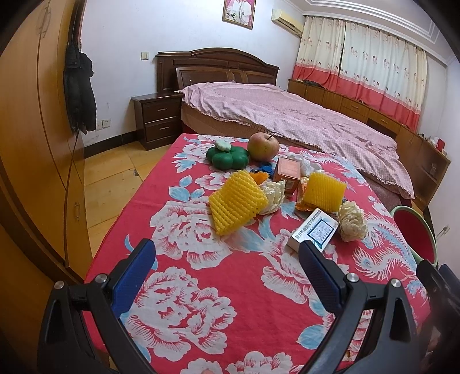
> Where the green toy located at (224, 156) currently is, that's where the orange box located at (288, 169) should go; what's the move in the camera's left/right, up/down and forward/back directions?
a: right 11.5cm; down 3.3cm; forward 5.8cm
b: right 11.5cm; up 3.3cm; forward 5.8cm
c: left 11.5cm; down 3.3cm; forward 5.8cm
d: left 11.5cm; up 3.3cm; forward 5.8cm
d
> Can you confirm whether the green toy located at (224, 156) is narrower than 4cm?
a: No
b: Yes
a
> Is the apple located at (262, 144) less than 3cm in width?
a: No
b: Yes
a
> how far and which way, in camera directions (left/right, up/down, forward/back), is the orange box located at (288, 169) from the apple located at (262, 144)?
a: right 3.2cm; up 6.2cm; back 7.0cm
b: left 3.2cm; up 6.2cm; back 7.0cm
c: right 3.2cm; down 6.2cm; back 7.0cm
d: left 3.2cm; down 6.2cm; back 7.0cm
c
